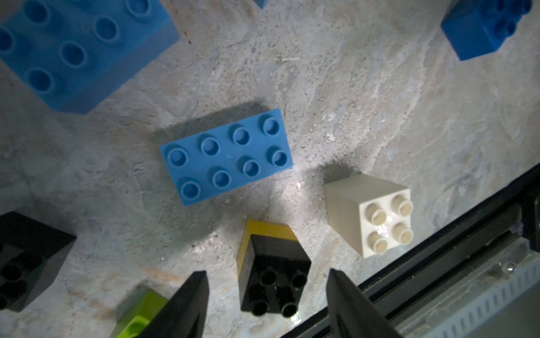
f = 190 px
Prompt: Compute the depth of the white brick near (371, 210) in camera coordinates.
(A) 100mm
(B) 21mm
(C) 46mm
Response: (A)

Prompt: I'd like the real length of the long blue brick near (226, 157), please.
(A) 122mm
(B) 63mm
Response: (B)

